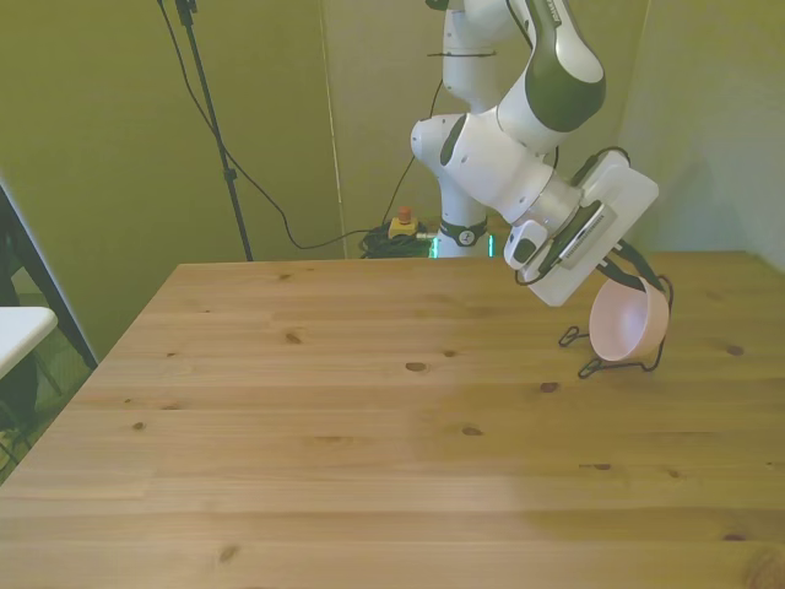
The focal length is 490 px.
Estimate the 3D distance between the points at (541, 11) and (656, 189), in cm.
25.5
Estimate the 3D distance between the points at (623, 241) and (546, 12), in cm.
29.3
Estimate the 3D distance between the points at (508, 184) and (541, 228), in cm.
6.9
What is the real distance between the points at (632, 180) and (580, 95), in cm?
12.7
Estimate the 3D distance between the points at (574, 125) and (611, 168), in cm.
7.0
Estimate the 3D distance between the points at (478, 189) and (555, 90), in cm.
13.6
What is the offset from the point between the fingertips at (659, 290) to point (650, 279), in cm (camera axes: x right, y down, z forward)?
-1.9, -1.4, -1.4
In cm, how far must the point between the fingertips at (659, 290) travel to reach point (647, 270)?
4.0
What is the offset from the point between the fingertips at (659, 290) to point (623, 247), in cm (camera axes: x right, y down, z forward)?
-5.8, -5.5, -2.3
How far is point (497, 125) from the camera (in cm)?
62.9
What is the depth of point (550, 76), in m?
0.539
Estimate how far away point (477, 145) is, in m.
0.578
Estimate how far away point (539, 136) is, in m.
0.596
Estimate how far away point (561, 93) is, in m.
0.540
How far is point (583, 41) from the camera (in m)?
0.574
